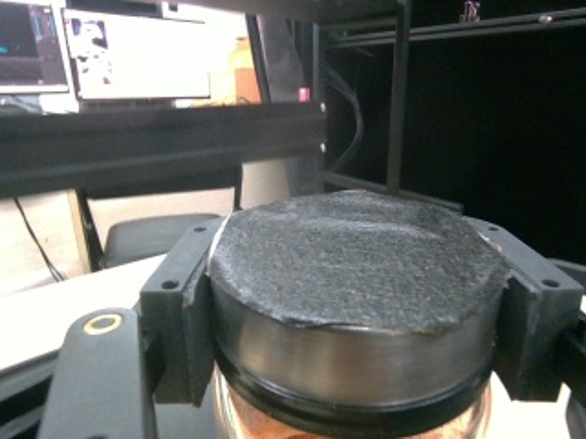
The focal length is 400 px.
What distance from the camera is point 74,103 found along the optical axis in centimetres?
175.6

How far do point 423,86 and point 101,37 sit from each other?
4.340ft

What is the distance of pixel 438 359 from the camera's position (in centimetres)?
6.3

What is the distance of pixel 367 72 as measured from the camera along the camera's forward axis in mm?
1579

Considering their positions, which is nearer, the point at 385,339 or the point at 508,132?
the point at 385,339

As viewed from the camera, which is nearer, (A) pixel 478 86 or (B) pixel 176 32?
(A) pixel 478 86

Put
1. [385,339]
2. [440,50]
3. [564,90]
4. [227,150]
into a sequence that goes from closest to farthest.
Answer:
[385,339], [227,150], [564,90], [440,50]

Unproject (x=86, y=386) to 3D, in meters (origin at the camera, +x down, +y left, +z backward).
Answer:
(0.023, 0.028, -0.056)

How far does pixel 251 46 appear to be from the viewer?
1.97 meters

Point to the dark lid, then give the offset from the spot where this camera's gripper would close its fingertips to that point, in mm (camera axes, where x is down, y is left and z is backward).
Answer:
(356, 266), offset (1, 0, 36)

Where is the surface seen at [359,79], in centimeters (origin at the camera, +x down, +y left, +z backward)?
(-57.2, -27.4, -161.7)

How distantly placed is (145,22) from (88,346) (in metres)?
2.00

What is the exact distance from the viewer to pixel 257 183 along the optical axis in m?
1.93

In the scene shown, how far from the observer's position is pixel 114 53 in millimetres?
1715

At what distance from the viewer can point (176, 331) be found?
0.07 meters

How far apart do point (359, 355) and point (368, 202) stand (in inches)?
2.70

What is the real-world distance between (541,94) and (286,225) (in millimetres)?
1272

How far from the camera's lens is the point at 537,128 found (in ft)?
3.70
